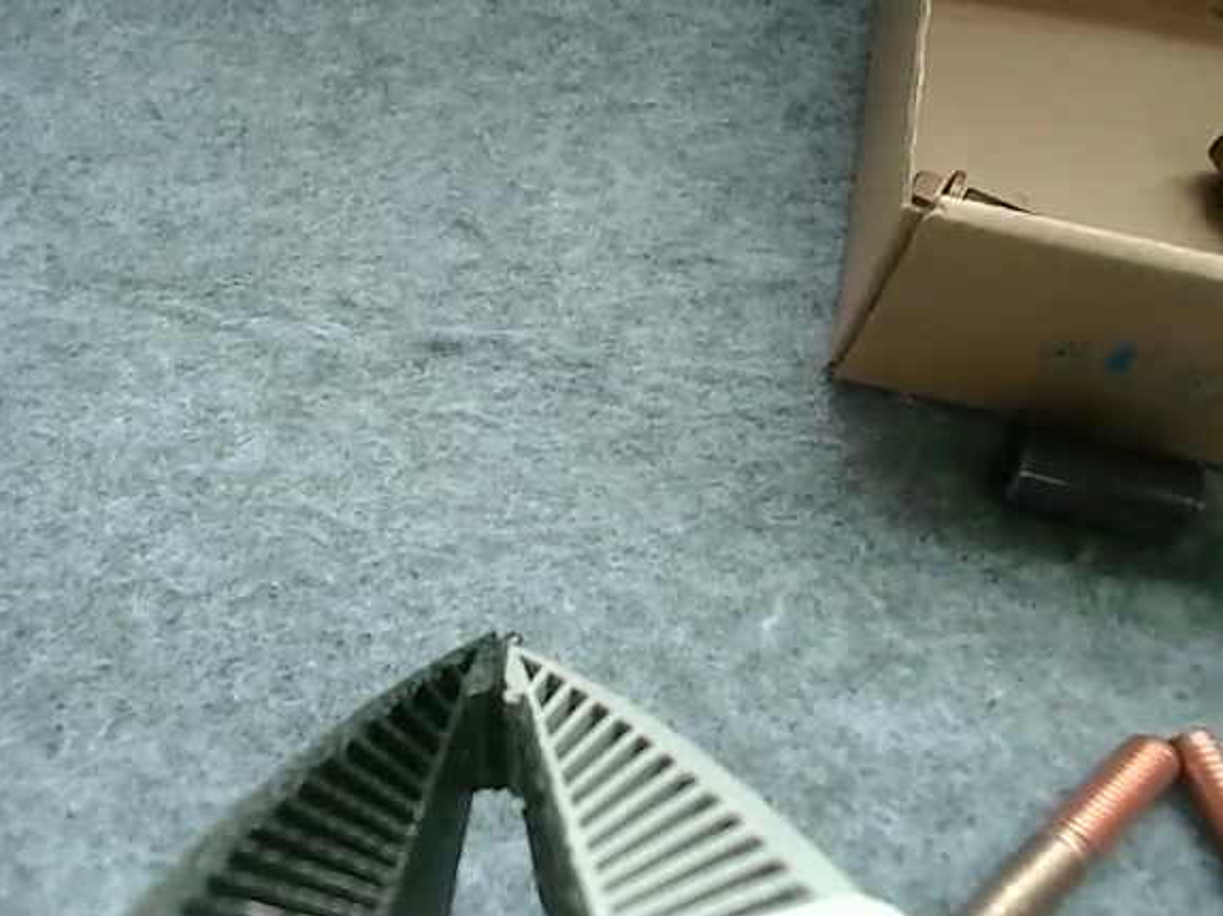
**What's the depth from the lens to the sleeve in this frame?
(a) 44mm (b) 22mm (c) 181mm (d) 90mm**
(c)

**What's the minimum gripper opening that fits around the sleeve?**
16mm

